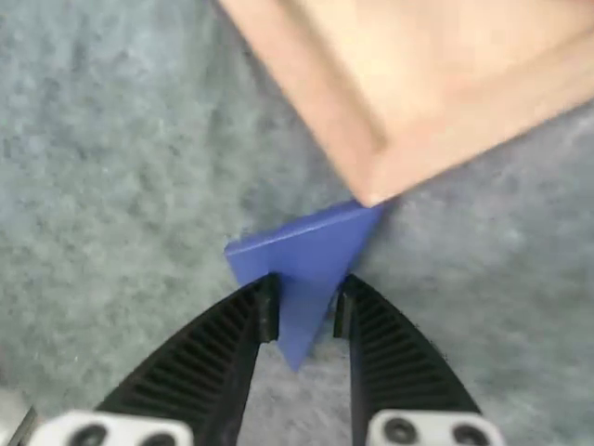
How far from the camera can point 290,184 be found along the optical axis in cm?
11.3

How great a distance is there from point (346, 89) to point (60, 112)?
0.077 metres

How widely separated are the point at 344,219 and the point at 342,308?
0.081 ft

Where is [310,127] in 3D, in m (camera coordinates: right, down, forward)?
(0.004, -0.020, 0.095)

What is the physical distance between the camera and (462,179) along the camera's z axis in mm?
104

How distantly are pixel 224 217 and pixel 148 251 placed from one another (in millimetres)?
30

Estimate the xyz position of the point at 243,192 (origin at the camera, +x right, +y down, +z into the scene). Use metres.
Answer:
(-0.013, -0.007, 0.116)

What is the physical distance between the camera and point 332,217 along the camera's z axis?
0.109 metres

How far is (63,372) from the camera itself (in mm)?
171

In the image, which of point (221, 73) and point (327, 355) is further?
point (327, 355)

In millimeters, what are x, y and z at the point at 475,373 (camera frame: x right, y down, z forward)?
(58, 50, 134)

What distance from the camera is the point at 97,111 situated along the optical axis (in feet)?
0.367

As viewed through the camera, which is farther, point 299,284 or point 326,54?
point 299,284

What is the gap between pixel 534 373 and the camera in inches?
5.11

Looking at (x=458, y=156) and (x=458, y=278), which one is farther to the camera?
(x=458, y=278)

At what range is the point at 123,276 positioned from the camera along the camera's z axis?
14.0 centimetres

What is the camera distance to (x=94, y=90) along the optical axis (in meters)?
0.109

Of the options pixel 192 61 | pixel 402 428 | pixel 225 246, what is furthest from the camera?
pixel 225 246

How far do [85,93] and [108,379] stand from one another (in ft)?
0.375

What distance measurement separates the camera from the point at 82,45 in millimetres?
104

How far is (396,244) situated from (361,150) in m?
0.034

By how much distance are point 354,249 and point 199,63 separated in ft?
0.198

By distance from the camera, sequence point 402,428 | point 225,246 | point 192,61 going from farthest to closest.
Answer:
point 225,246 > point 192,61 > point 402,428
